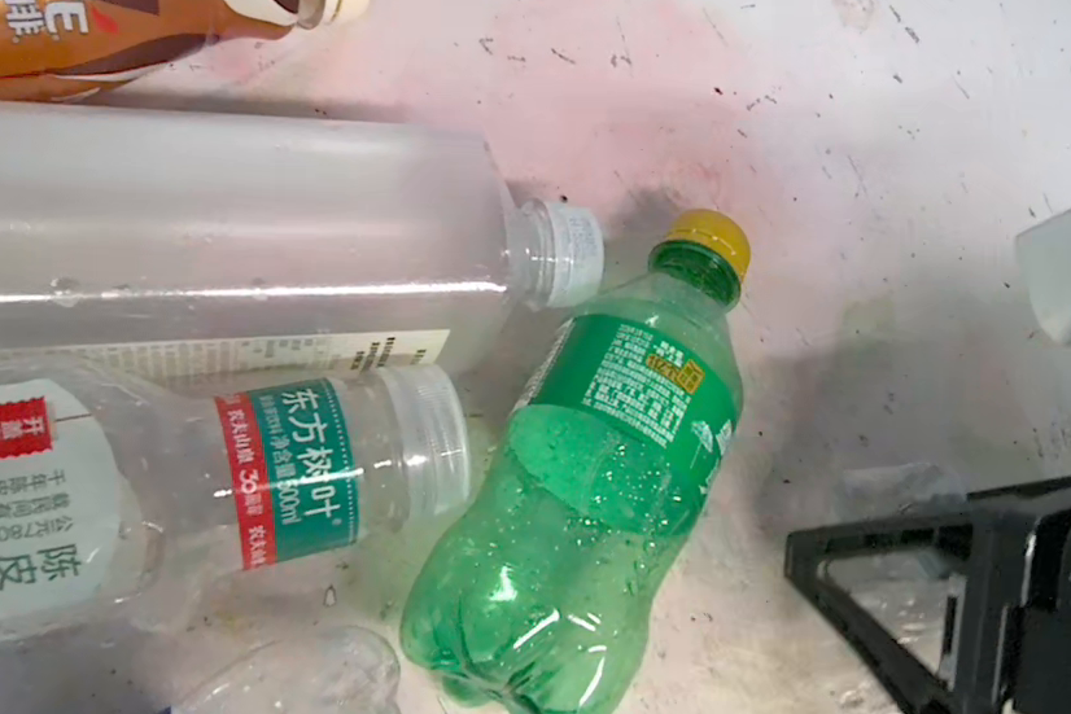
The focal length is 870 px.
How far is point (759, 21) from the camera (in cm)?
39.5
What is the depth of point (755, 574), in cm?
30.4
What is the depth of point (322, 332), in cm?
22.3
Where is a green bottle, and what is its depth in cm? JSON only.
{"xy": [532, 595], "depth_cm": 21.6}
